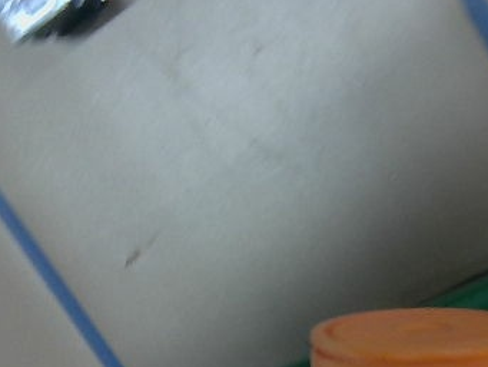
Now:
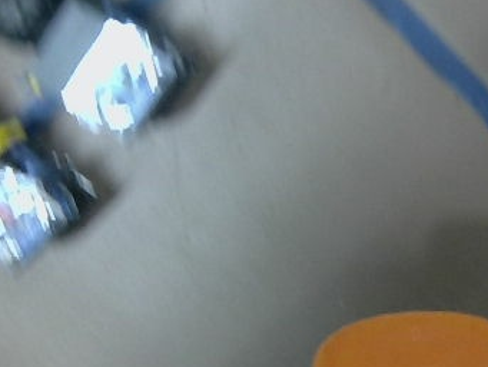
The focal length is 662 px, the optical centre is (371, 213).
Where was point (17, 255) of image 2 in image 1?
[24, 30]
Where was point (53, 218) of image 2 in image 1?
[64, 1]
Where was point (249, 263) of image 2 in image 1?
[227, 96]
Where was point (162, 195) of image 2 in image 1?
[164, 13]
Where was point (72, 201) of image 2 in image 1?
out of view
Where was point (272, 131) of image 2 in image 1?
out of view
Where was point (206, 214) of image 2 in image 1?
[199, 40]
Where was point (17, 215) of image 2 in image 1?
out of view
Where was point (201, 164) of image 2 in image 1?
out of view
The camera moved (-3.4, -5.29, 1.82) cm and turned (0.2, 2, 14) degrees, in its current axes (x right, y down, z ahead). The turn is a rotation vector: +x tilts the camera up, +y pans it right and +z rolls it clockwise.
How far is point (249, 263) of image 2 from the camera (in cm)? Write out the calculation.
In image 1: (227, 96)
Lens distortion: small
Without the rotation = (227, 96) rotated by (-0.2, -2, -14) degrees = (179, 139)
Shift in y = 139 - 263 = -124 px
Pixels from centre = 139 - 213 = -74 px
Depth = (focal length * move down - pixels from centre * move ahead) / shift = (662 * (-5.29) - (-74) * 1.82) / (-124) = (-3501.98 - (-134.68)) / (-124) = -3367.3 / (-124) = 27.2 cm
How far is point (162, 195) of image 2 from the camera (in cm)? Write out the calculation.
In image 1: (164, 13)
Lens distortion: small
Without the rotation = (164, 13) rotated by (-0.2, -2, -14) degrees = (96, 72)
Shift in y = 72 - 195 = -123 px
Pixels from centre = 72 - 213 = -141 px
Depth = (focal length * move down - pixels from centre * move ahead) / shift = (662 * (-5.29) - (-141) * 1.82) / (-123) = (-3501.98 - (-256.62)) / (-123) = -3245.36 / (-123) = 26.4 cm
